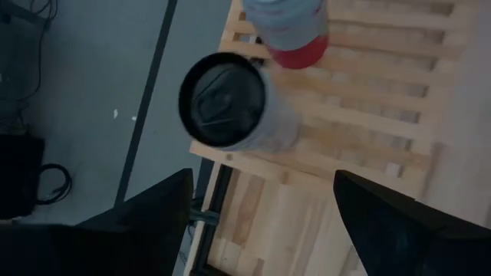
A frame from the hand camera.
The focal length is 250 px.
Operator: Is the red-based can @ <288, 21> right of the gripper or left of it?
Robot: right
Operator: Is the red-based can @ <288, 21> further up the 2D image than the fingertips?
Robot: yes
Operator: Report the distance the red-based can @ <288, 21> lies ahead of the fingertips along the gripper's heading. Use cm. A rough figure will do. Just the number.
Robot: 11
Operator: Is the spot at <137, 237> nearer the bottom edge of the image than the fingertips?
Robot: yes
